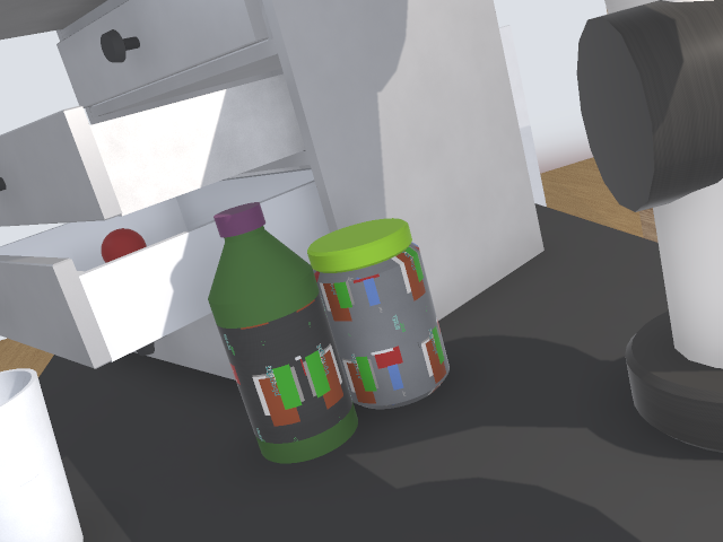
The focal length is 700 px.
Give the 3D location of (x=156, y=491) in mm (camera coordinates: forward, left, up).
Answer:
(462, 135, -146)

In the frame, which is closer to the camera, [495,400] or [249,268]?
[249,268]

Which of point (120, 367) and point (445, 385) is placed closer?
point (445, 385)

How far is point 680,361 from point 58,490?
0.36 metres

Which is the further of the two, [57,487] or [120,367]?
[120,367]

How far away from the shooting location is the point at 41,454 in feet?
1.29

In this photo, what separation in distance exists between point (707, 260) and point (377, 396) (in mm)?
228

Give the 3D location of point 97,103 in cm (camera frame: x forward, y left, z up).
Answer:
(73.4, 27.6, 17.6)

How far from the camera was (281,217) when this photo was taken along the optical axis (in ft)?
1.72

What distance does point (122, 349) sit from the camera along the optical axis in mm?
444

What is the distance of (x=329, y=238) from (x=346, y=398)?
0.367 feet

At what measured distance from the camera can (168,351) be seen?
2.149 ft

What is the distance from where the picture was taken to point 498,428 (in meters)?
0.42

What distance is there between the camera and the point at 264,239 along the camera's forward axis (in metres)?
0.43

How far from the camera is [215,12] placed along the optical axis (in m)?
0.52

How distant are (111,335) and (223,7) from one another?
251 mm

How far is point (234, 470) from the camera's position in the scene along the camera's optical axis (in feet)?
1.51
